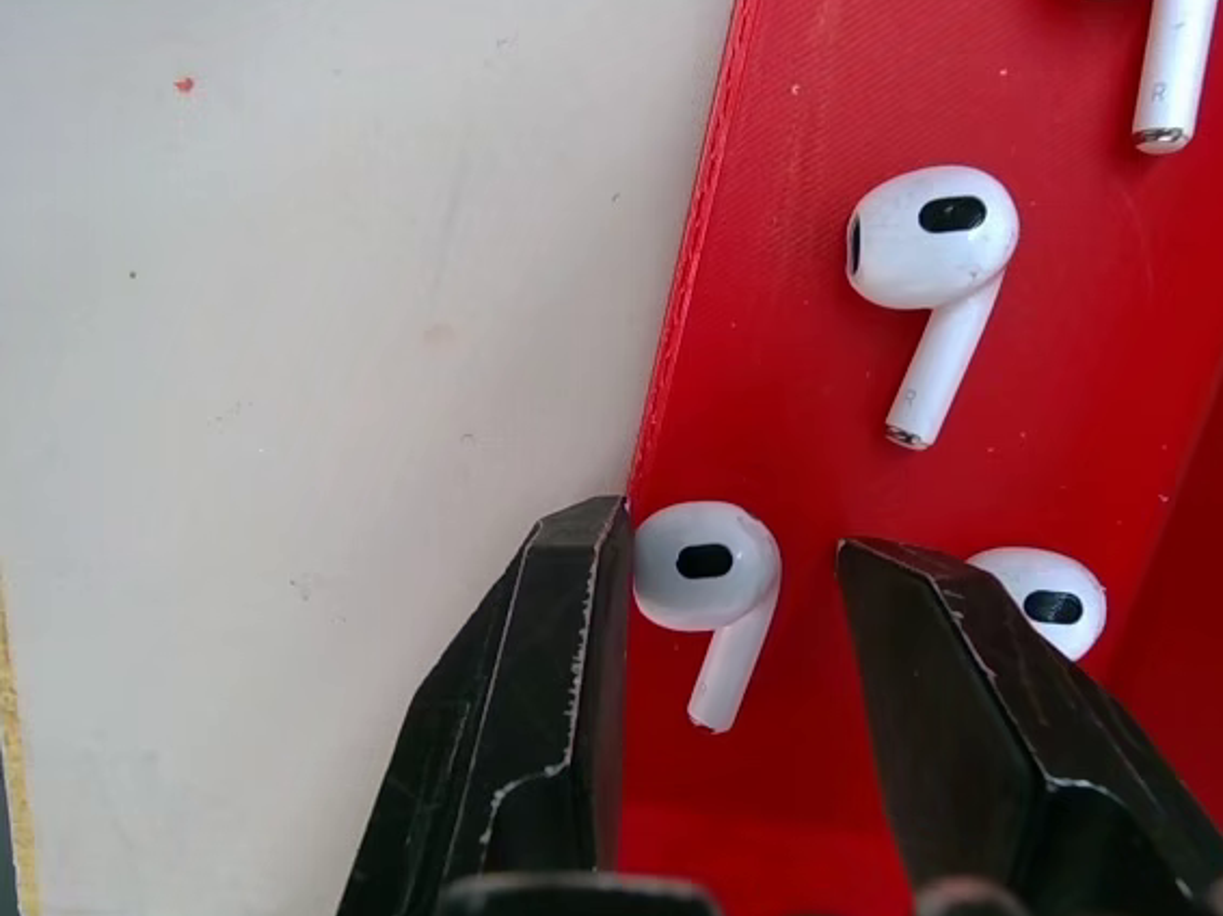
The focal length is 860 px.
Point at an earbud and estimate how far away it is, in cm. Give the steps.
Location: (934, 234)
Opposite edges: (847, 274), (983, 323)
Size in pixels = √((983 − 847)² + (323 − 274)²) = 145 px
Physical size ≈ 1.6 cm
Depth = focal length × physical size / size in pixels = 860 × 1.6 / 145 = 9.5 cm
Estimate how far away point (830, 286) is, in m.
0.099
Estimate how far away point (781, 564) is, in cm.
10.8
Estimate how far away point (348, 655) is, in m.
0.108
